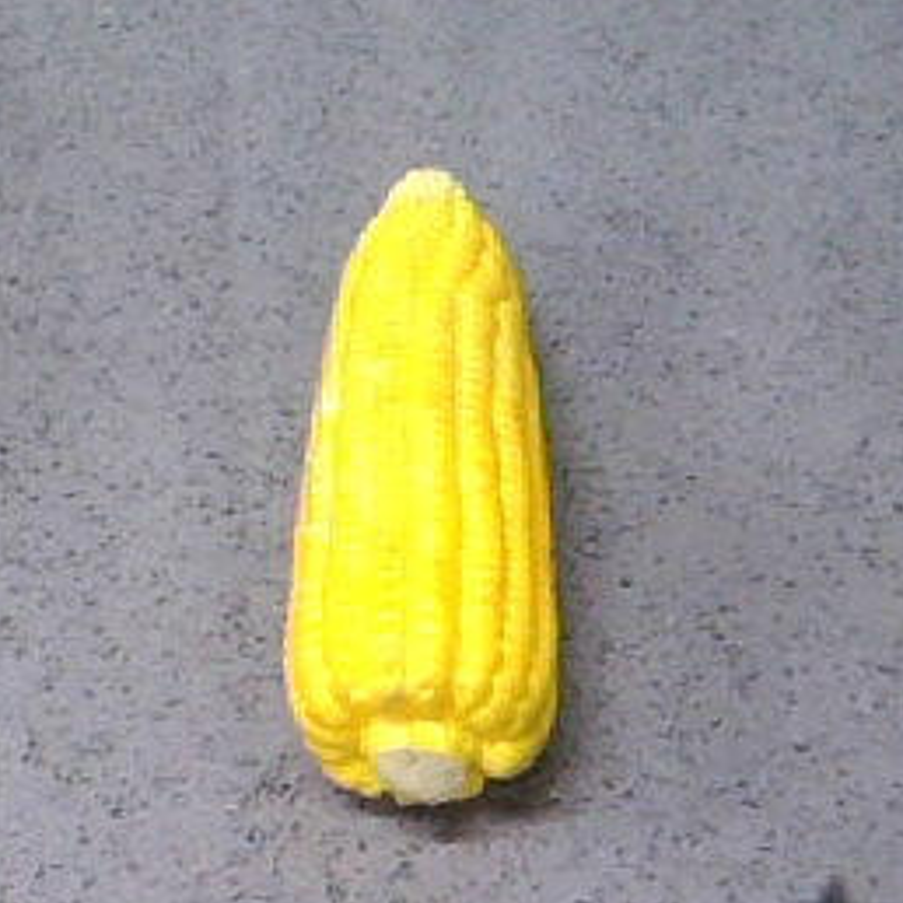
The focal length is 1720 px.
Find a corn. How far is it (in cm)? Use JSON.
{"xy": [425, 635], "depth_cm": 30.6}
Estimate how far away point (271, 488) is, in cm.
39.5
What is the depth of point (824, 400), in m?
0.41
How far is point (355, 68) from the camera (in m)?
0.51
